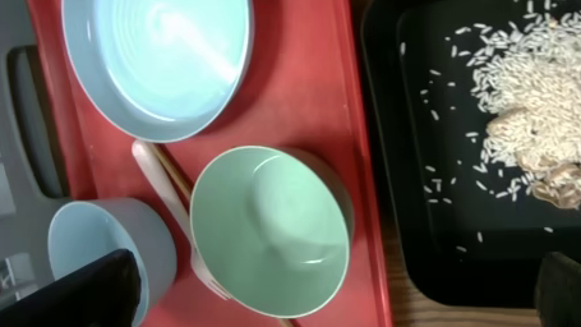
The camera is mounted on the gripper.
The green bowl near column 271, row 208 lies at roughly 0.319 m from the camera.
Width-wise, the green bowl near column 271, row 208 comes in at 0.113 m.
